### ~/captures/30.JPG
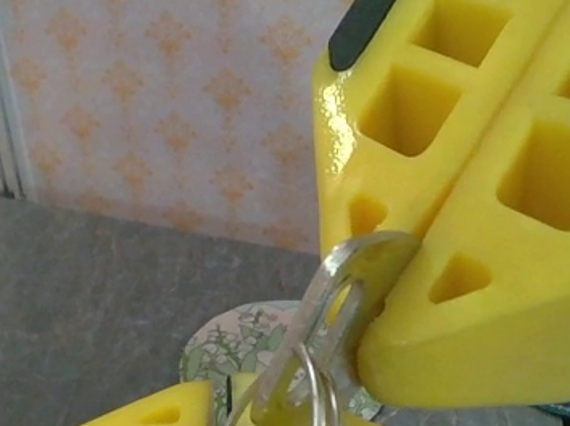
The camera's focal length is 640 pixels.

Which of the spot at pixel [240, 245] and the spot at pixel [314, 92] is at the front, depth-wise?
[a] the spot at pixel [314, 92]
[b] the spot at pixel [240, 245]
a
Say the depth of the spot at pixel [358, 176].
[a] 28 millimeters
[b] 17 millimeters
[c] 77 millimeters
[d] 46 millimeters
c
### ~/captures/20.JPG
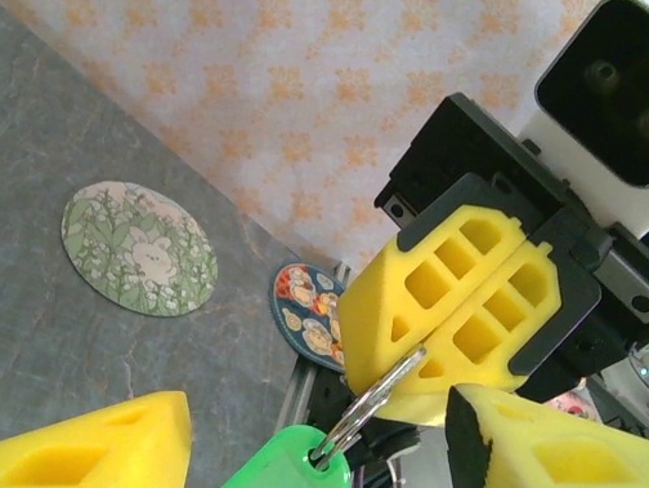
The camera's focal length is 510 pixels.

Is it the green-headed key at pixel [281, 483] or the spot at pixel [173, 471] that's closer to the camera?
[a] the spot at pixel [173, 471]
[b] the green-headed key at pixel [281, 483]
a
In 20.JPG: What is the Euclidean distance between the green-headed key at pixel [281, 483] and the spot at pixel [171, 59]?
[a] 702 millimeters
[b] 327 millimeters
a
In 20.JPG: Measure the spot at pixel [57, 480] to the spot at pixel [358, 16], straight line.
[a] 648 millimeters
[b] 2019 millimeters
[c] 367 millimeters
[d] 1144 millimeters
a
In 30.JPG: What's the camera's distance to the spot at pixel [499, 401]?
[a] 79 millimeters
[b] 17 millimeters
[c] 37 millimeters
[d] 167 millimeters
a
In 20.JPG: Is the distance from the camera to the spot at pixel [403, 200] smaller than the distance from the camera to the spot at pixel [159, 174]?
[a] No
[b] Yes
b
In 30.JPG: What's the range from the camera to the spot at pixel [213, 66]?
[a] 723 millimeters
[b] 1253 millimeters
a
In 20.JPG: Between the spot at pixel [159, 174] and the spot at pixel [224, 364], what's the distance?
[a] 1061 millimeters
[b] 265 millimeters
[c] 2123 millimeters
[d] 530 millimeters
b
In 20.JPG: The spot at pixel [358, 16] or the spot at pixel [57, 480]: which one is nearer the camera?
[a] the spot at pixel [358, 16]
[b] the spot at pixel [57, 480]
b
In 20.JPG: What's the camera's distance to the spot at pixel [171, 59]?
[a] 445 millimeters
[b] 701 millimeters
b
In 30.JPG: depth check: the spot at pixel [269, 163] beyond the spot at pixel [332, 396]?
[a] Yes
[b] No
a
